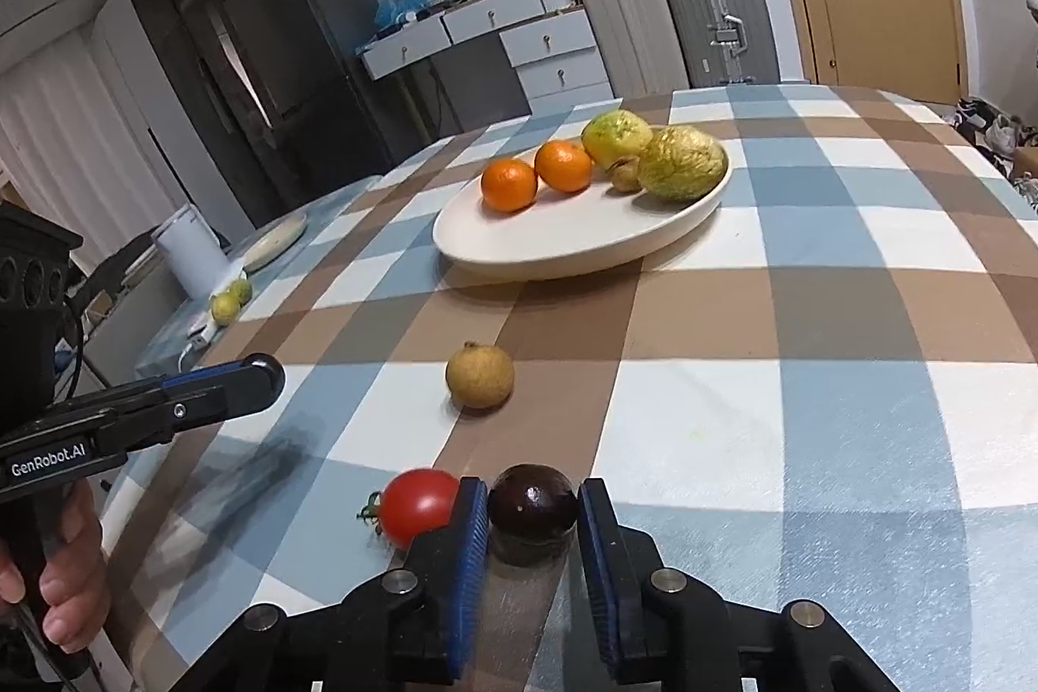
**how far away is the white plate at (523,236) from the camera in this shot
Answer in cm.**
29.7

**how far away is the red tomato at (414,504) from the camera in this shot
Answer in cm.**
14.3

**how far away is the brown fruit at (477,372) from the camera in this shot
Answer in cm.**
18.7

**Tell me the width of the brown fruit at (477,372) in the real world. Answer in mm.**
29

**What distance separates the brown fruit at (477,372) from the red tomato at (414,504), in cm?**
6.4

